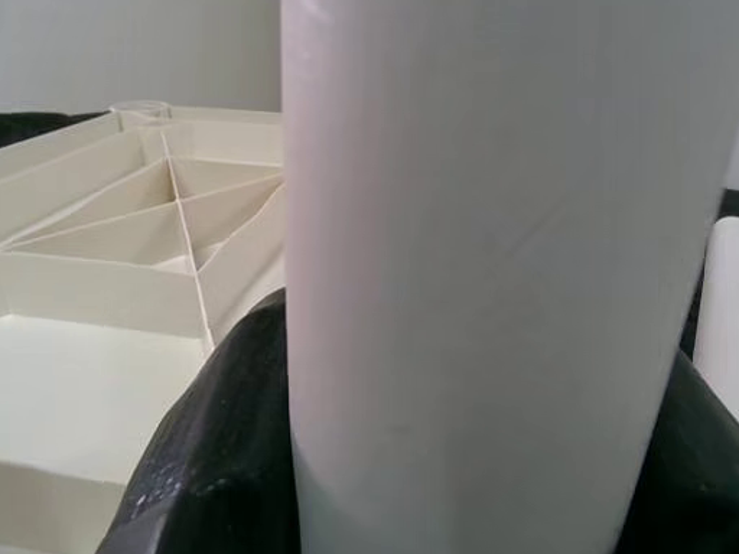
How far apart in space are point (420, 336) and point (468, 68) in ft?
0.08

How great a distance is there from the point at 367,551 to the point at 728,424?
39 millimetres

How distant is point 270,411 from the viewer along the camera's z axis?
2.38 inches

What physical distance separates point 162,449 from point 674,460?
0.05m

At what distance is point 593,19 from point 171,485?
54 millimetres

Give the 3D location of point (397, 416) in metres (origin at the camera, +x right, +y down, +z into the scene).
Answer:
(0.003, 0.013, 0.053)

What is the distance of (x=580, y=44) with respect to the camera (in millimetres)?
46

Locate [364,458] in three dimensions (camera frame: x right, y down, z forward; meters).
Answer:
(0.000, 0.017, 0.055)

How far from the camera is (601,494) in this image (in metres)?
0.06

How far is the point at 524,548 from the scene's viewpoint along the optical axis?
0.06 metres

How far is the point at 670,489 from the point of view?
5.6 centimetres

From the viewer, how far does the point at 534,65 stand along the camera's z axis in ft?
0.15

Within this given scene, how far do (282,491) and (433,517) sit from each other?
15 mm

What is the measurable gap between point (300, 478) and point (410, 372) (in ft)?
0.06

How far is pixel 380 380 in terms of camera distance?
0.174ft

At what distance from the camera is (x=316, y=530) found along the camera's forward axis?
61 mm

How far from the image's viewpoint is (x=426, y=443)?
0.176ft

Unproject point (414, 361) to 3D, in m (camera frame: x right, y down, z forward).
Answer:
(0.004, 0.007, 0.052)
